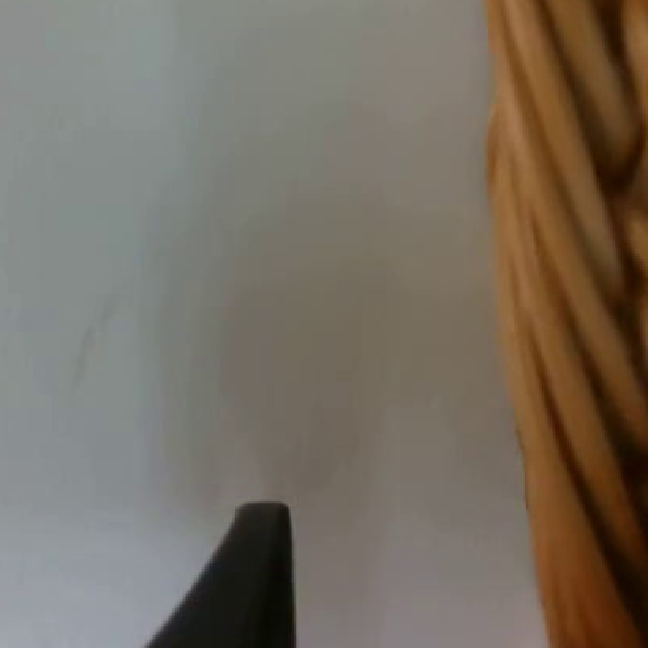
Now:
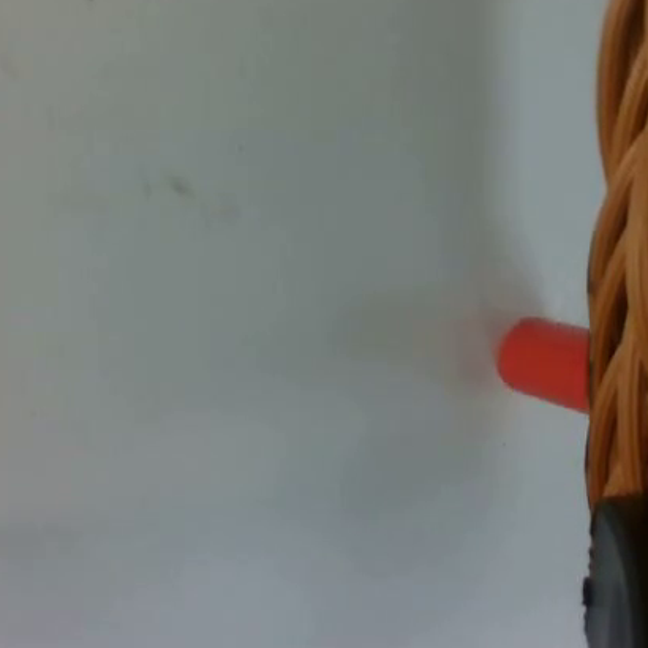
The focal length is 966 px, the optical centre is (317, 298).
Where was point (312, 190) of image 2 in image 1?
out of view
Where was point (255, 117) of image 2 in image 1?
out of view
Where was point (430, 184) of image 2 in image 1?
out of view
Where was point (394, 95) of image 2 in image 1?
out of view
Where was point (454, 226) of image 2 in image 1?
out of view
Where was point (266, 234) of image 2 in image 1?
out of view
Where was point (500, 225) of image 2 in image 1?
out of view
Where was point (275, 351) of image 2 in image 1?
out of view
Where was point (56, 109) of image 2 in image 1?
out of view
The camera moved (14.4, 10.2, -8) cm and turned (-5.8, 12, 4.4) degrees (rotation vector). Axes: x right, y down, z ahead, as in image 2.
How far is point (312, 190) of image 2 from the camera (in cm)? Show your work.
In image 1: out of view, so can't triangulate
Depth ≈ 31.8 cm
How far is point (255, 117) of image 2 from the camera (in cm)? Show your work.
In image 1: out of view, so can't triangulate
Depth ≈ 30.5 cm
